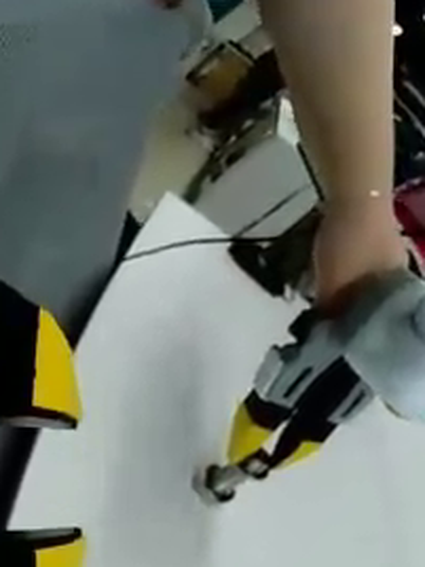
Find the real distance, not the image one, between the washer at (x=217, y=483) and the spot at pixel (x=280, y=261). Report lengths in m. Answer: 0.460 meters
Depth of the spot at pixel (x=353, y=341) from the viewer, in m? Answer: 0.242 meters
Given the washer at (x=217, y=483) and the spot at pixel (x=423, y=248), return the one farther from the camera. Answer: the spot at pixel (x=423, y=248)
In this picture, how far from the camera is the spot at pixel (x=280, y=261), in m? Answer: 0.737 meters
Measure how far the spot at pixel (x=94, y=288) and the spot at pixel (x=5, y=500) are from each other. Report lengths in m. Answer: 0.243 meters
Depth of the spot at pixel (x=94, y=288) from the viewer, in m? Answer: 0.447 meters
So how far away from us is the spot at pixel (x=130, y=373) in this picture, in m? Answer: 0.389 meters
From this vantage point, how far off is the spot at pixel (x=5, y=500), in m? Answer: 0.238 meters
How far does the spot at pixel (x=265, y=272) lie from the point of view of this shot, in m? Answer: 0.721 meters
